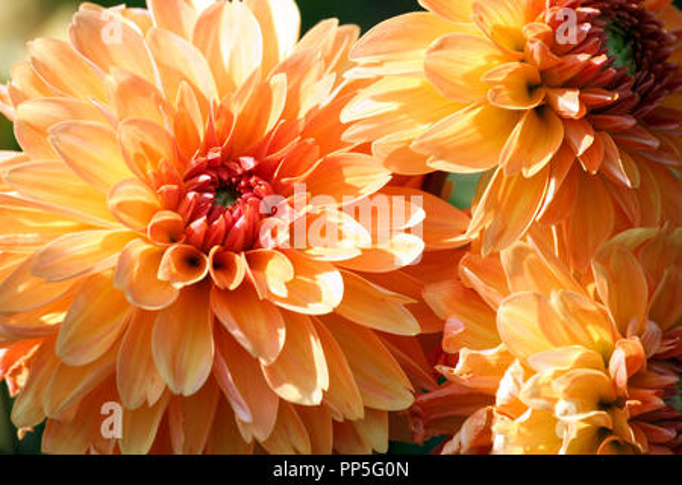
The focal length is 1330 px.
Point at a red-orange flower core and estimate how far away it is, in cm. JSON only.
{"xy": [223, 200], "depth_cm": 29.6}
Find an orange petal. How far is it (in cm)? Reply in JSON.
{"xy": [185, 341], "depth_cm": 27.9}
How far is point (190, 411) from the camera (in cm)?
28.4
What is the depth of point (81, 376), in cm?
27.9
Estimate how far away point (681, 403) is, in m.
0.29
